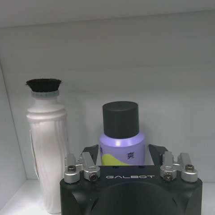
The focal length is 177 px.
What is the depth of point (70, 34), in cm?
21.0
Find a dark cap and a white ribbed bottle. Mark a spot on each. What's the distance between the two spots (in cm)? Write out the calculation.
Dark cap: pixel (122, 134), depth ≈ 16.7 cm
White ribbed bottle: pixel (47, 148), depth ≈ 18.2 cm
Offset in the image plane ≈ 7.9 cm
Depth offset = 18.2 - 16.7 = 1.5 cm
Total distance = sqrt(offset in the image plane^2 + depth offset^2) = sqrt(7.9^2 + 1.5^2) = 8.0 cm
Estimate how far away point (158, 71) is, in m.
0.21
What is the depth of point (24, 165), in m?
0.26
